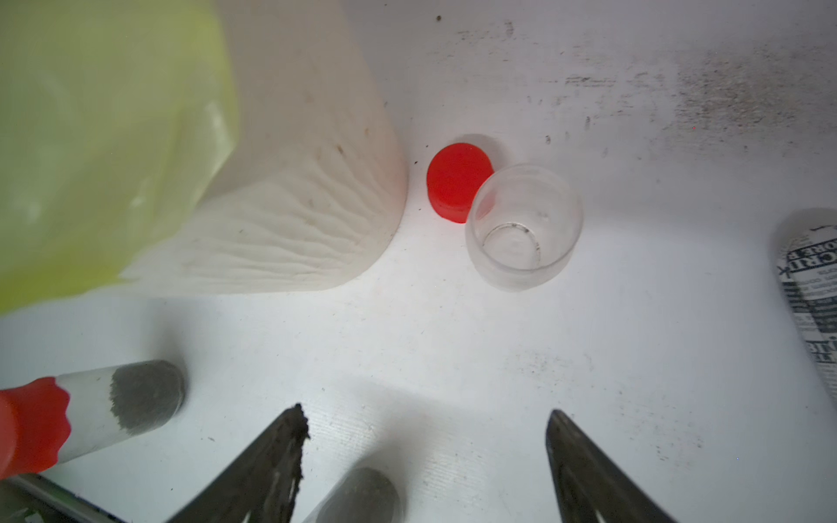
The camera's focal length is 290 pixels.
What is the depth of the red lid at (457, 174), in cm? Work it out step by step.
Real size ≈ 6.9 cm
Edges: (436, 211), (474, 146)
Apparent size = √((474 − 436)² + (211 − 146)²) = 75 px
Depth = focal length × real size ÷ apparent size = 290 × 6.9 ÷ 75 = 26.7 cm
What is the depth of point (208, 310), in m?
0.362
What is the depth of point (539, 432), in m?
0.266
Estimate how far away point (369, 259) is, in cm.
30.3
